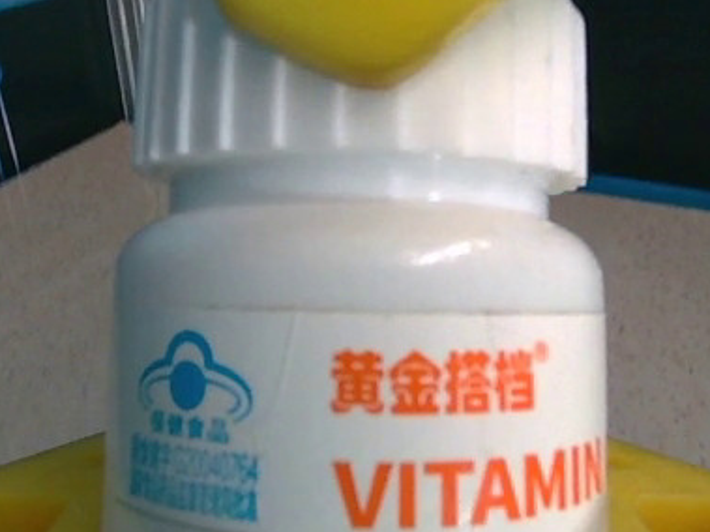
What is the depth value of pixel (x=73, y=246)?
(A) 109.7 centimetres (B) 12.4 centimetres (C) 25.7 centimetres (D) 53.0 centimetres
(D) 53.0 centimetres
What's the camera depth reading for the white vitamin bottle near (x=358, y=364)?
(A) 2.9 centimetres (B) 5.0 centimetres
(B) 5.0 centimetres
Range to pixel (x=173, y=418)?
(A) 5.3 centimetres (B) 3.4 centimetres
(A) 5.3 centimetres
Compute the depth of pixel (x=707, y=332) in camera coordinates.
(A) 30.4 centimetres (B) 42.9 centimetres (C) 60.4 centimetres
(B) 42.9 centimetres
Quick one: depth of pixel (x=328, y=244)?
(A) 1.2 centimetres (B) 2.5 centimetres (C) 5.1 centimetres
(C) 5.1 centimetres
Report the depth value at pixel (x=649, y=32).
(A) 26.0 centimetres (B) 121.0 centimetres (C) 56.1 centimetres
(C) 56.1 centimetres
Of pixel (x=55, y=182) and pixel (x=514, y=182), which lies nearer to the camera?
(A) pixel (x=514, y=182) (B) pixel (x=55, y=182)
(A) pixel (x=514, y=182)
